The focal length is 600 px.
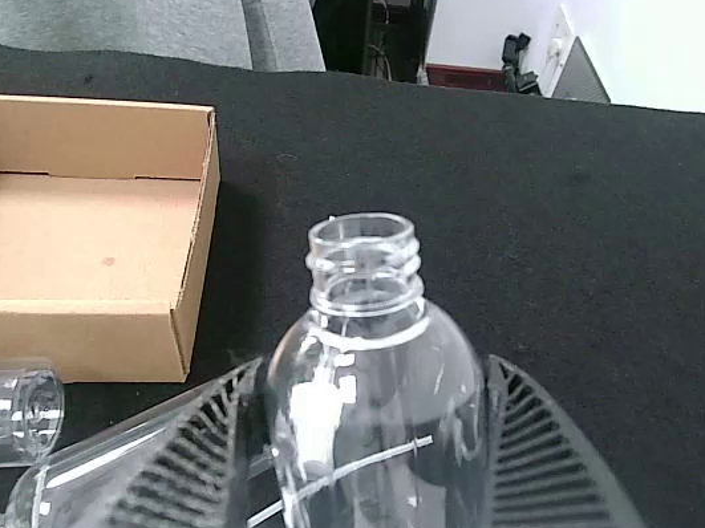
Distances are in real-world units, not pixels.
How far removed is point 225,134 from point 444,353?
31.5 centimetres

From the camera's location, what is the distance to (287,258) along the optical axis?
0.33 metres

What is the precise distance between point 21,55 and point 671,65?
87.8 cm

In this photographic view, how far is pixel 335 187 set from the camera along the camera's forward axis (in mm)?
365

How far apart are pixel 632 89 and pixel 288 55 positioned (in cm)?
69.7

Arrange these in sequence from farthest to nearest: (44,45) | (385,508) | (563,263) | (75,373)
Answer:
(44,45)
(563,263)
(75,373)
(385,508)

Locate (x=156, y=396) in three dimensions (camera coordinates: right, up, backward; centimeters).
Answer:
(-8.8, -5.9, -27.1)

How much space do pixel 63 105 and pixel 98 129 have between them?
0.02 meters

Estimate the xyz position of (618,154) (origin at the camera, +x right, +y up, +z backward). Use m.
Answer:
(0.177, 0.073, -0.402)

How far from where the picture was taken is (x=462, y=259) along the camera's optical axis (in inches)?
13.04

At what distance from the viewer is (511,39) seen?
155.1cm

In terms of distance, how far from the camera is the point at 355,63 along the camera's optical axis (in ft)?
3.93

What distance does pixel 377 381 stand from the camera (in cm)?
11.2

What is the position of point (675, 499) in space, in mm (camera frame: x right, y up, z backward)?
(134, -98, -247)

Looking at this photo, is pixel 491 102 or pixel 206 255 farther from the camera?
pixel 491 102

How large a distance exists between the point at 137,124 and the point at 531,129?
25.5cm

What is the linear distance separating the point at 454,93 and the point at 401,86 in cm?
3.9

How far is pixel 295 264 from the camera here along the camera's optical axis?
1.062 ft

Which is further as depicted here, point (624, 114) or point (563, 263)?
point (624, 114)

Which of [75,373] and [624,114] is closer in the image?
[75,373]

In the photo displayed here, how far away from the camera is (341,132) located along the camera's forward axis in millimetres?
402

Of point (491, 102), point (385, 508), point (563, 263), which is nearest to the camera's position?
point (385, 508)

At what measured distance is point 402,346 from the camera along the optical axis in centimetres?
11.3
